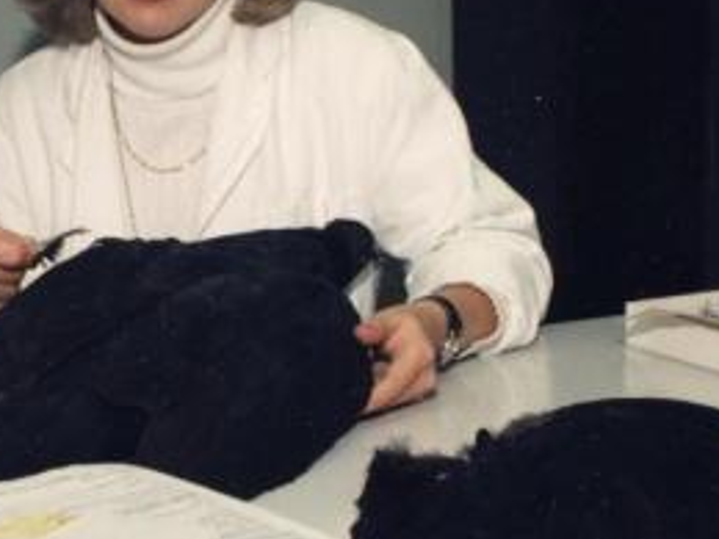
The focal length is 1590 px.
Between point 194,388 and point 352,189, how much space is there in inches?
28.6

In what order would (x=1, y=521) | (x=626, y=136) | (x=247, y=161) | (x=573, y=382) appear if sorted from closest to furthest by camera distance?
(x=1, y=521) → (x=573, y=382) → (x=247, y=161) → (x=626, y=136)

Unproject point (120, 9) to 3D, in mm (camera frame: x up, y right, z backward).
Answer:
(304, -279, -1829)

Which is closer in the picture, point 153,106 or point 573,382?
point 573,382

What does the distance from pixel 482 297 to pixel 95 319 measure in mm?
499

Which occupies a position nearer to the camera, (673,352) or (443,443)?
(443,443)

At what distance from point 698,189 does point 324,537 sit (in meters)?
1.94

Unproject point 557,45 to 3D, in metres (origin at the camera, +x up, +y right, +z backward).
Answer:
(0.39, 0.34, -2.78)

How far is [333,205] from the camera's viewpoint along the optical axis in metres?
1.86

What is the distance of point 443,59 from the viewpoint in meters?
2.51

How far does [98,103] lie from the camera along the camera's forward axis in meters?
1.85

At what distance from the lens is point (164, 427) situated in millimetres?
1146

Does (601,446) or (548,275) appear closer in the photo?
(601,446)

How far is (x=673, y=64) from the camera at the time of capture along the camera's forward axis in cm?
289

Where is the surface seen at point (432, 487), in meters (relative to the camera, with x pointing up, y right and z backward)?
(-0.15, 0.05, -1.14)

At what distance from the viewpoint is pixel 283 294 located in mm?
1246

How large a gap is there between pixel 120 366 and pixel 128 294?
0.08 m

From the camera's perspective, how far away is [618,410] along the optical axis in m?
1.26

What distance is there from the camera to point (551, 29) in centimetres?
279

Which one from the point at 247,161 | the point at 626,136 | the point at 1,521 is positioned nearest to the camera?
the point at 1,521

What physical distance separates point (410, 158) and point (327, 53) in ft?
0.53

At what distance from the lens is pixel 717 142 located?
288cm

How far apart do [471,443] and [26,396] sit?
36 centimetres
